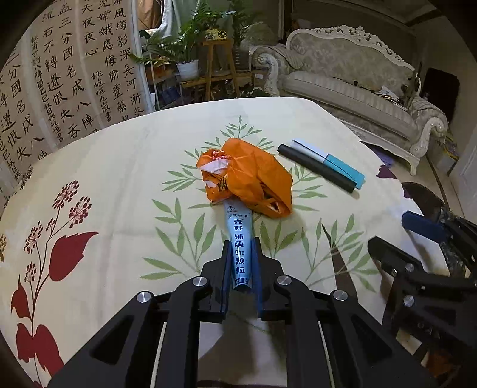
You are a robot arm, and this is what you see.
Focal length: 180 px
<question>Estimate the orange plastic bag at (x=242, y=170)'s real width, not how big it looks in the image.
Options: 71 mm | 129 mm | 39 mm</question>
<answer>39 mm</answer>
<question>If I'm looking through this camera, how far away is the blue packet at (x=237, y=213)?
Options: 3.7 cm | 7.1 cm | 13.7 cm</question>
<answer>13.7 cm</answer>
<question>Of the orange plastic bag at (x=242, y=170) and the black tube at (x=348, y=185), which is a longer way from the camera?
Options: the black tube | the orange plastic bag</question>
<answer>the black tube</answer>
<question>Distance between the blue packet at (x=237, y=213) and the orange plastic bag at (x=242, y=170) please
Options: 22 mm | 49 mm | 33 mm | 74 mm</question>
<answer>33 mm</answer>
